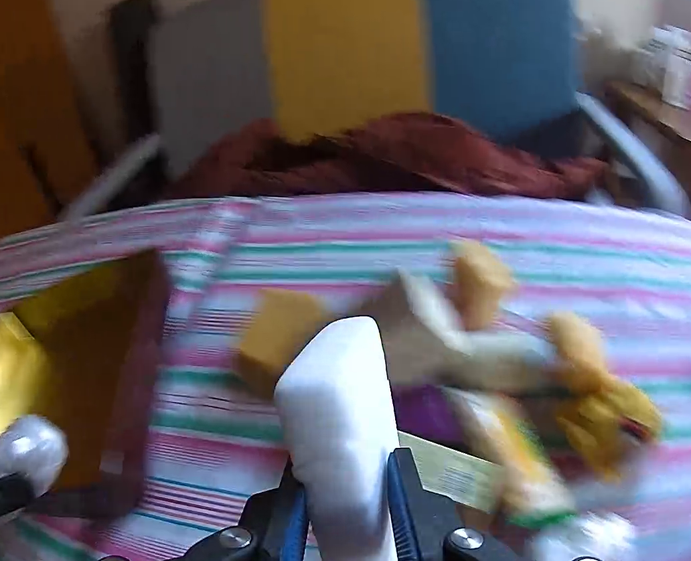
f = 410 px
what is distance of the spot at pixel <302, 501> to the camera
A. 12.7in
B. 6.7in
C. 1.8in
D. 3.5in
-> D
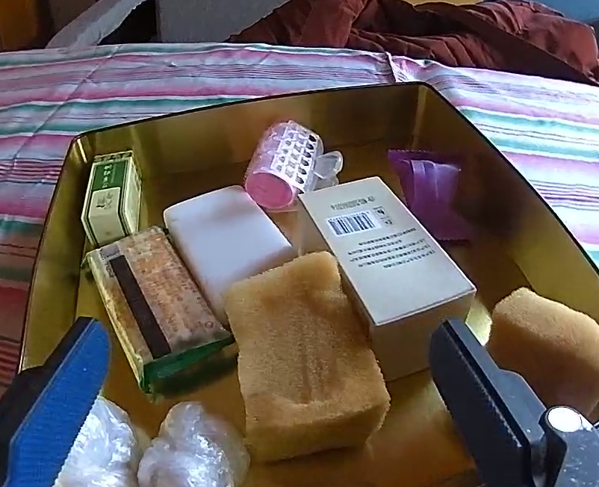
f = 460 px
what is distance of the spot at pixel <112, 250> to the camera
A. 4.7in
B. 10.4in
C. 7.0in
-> B
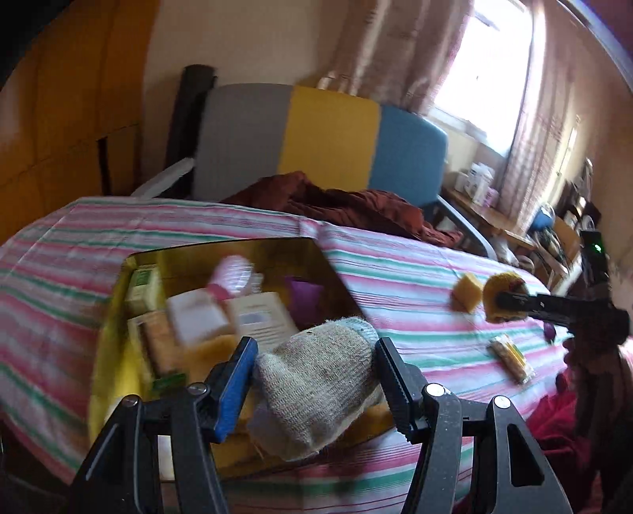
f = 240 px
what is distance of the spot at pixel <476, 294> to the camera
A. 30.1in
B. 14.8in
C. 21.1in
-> B
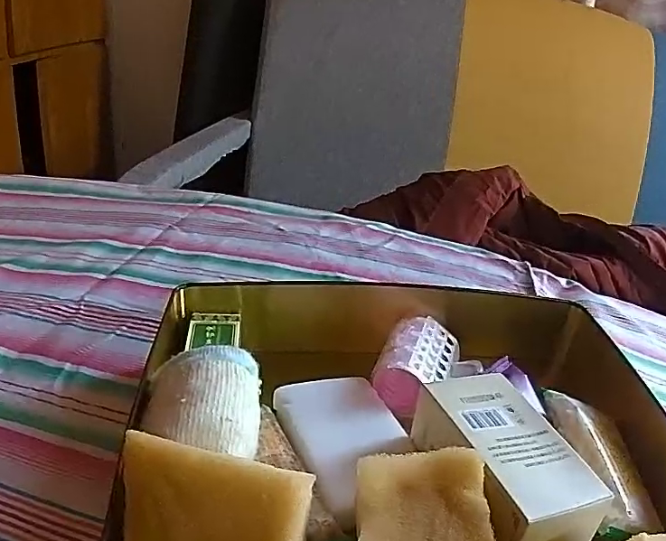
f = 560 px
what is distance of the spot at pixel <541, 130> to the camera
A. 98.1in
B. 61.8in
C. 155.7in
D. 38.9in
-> D
